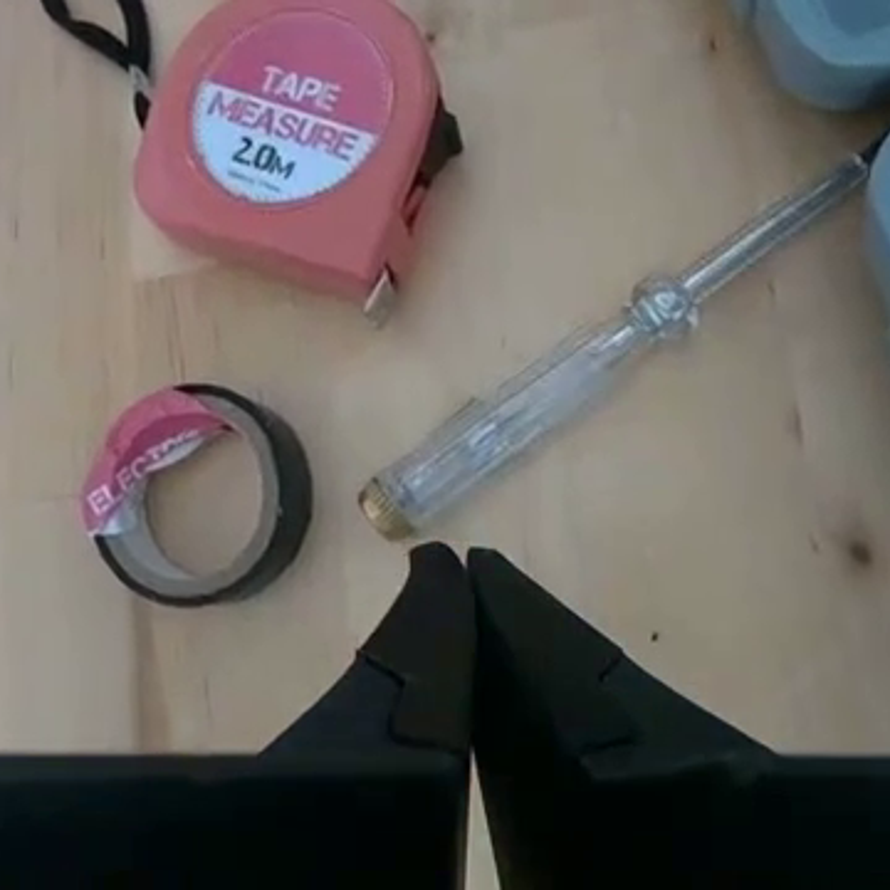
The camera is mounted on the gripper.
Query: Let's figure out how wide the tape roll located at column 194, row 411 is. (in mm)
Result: About 43 millimeters.
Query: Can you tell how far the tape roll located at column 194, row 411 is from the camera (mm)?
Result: About 157 millimeters.
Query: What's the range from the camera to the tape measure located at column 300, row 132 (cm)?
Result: About 15.3 centimeters.
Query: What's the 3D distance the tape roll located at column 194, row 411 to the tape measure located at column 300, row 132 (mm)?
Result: About 58 millimeters.
